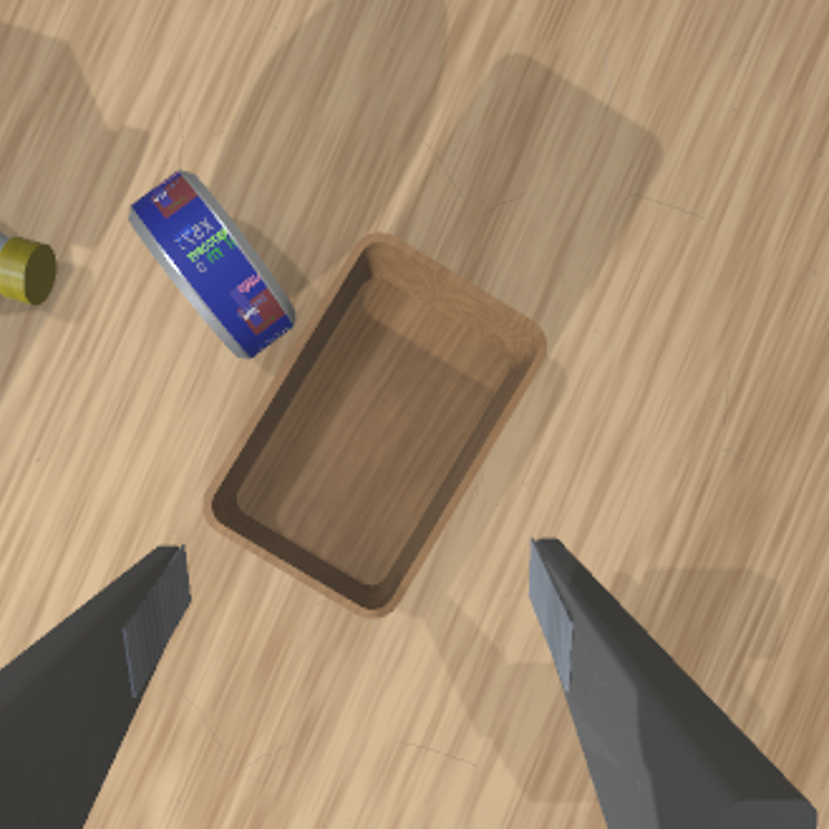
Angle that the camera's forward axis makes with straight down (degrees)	6
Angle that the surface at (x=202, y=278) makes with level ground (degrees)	19
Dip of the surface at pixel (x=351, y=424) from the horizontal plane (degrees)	0
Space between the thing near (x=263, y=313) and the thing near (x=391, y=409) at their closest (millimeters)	9
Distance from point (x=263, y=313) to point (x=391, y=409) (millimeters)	94
